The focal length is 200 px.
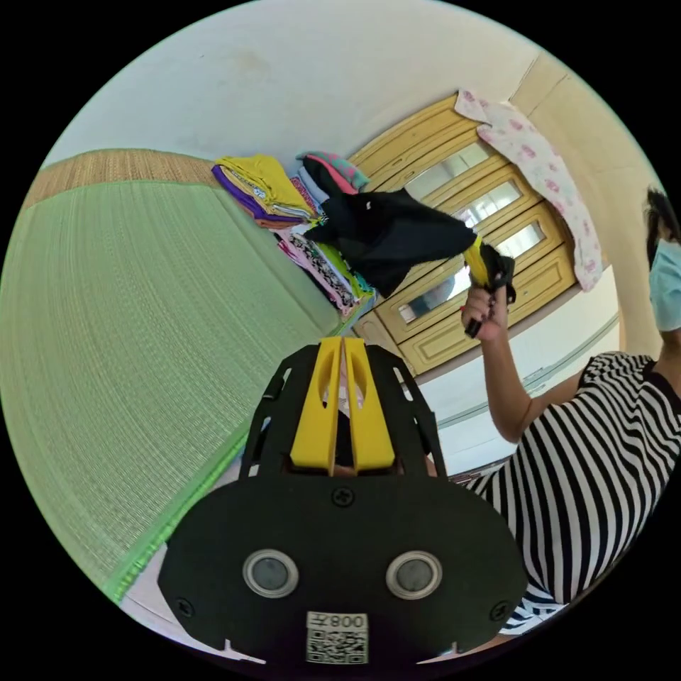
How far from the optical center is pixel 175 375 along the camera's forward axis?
0.251m

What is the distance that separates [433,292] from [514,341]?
2.720 feet

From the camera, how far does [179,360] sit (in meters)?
0.266

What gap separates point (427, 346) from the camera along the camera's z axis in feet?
5.613

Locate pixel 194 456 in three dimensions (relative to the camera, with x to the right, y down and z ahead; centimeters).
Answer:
(-21.7, 16.0, 21.8)

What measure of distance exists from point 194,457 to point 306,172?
4.728ft

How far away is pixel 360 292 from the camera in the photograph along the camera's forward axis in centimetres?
74.1

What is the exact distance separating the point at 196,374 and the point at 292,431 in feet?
1.021

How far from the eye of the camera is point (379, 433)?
70 mm

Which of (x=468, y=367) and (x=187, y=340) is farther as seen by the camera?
(x=468, y=367)

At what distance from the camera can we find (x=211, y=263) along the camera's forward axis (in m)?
0.406

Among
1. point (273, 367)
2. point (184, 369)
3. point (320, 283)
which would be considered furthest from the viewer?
point (320, 283)

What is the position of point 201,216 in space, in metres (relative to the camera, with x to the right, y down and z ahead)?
(-0.421, -0.390, 0.430)

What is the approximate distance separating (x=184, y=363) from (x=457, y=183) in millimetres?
1832

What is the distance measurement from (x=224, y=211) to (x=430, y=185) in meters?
1.415

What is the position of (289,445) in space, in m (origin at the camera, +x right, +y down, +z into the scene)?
(-0.019, 0.035, 0.066)

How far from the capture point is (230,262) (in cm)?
46.2

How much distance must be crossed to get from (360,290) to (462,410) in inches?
70.13

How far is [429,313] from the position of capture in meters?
1.574

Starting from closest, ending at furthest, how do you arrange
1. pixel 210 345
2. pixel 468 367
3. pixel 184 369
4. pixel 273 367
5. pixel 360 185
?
pixel 184 369, pixel 210 345, pixel 273 367, pixel 360 185, pixel 468 367

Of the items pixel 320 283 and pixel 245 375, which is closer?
pixel 245 375

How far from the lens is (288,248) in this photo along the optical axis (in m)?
0.701

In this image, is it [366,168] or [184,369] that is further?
[366,168]
